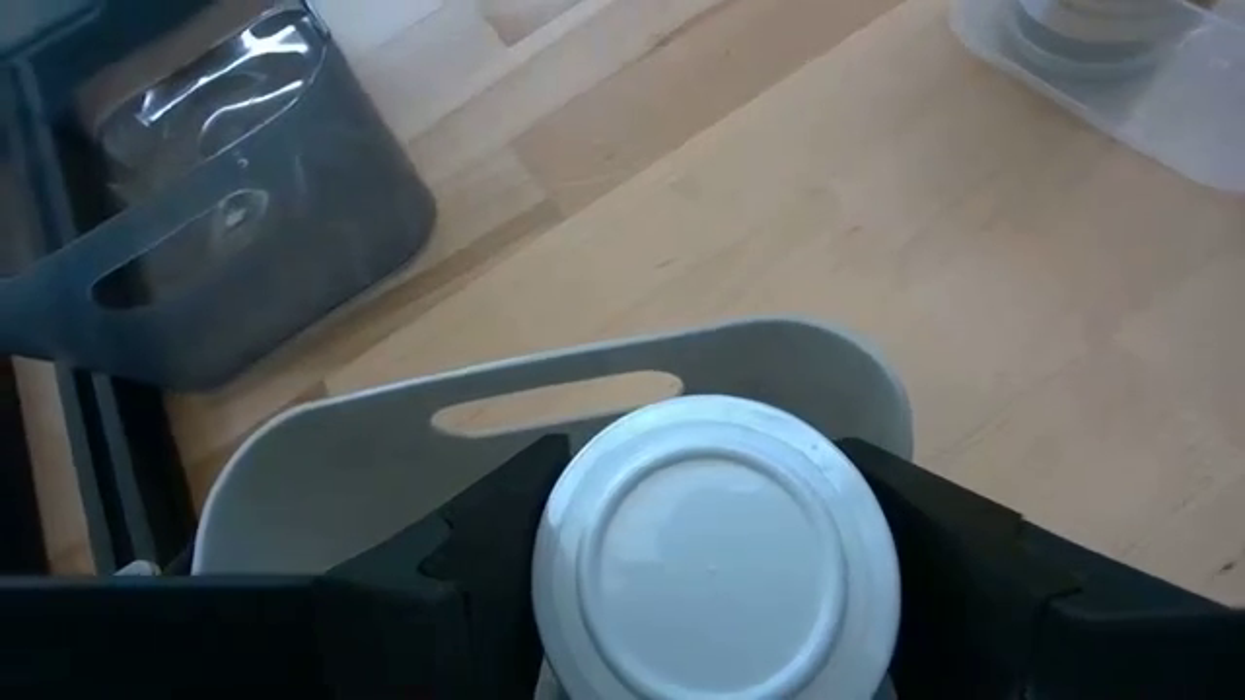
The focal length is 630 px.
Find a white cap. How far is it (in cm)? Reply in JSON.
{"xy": [714, 570], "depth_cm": 7.2}
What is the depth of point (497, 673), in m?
0.070
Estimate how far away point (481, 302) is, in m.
0.233
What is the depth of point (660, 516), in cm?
7.5
